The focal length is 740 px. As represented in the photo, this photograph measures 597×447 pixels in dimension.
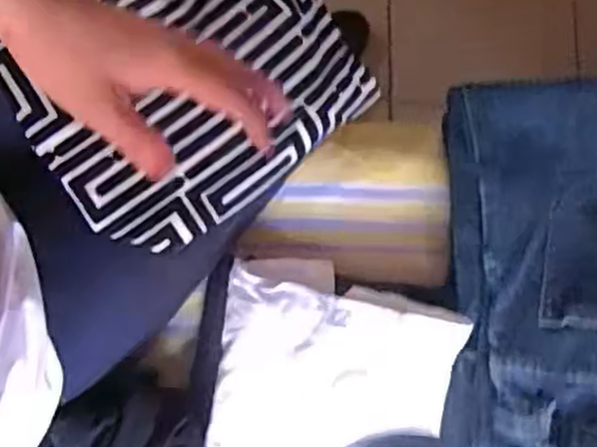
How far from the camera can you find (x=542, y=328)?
617 mm

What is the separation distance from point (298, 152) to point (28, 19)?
250mm

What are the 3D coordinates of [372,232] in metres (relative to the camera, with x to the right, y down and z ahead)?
(0.066, 0.007, 0.681)

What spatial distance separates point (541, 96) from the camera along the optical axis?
0.65 meters

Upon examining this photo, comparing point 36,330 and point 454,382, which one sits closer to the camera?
point 36,330

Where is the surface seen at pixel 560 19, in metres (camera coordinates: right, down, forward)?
(0.437, -0.343, 1.253)

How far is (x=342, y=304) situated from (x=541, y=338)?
156mm

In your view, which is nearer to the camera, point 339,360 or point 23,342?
point 23,342

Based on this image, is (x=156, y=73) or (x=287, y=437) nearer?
(x=156, y=73)

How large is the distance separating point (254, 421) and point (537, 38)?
3.006ft

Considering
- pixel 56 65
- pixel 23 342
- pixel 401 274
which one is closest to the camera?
pixel 56 65

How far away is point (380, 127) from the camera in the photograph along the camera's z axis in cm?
71.2

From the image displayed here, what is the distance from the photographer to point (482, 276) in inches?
25.11

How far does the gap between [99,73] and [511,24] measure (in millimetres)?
1044

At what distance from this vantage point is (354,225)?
679mm

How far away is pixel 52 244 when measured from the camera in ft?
1.87

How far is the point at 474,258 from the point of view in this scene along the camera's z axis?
645mm

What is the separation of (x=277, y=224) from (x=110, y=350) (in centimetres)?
18.1

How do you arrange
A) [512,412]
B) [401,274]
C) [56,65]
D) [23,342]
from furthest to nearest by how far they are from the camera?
[401,274]
[512,412]
[23,342]
[56,65]

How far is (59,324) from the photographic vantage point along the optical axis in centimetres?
57.1

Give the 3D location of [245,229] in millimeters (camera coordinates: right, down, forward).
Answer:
(-49, 5, 670)

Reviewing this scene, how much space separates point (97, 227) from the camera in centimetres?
53.2
